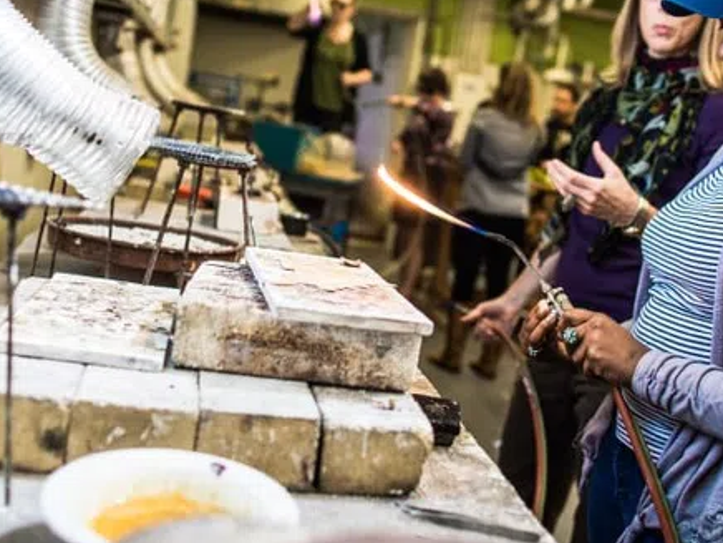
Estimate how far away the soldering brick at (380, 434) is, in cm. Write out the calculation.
Endpoints: (320, 441), (433, 441)
Real size ≈ 13.2 cm
Apparent size = 433 − 320 = 113 px
Focal length ≈ 790 px
Distance = focal length × real size ÷ apparent size = 790 × 13.2 ÷ 113 = 92.3 cm
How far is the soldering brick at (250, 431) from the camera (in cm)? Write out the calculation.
Endpoints: (197, 432), (320, 432)
Real size ≈ 14.1 cm
Apparent size = 320 − 197 = 123 px
Distance = focal length × real size ÷ apparent size = 790 × 14.1 ÷ 123 = 90.6 cm
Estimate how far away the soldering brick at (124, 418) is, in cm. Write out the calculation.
Endpoints: (69, 414), (198, 414)
Real size ≈ 14.3 cm
Apparent size = 198 − 69 = 129 px
Distance = focal length × real size ÷ apparent size = 790 × 14.3 ÷ 129 = 87.6 cm
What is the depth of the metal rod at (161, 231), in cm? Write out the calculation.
Endpoints: (182, 162), (145, 285)
Real size ≈ 24.8 cm
Apparent size = √((182 − 145)² + (285 − 162)²) = 128 px
Distance = focal length × real size ÷ apparent size = 790 × 24.8 ÷ 128 = 153.1 cm
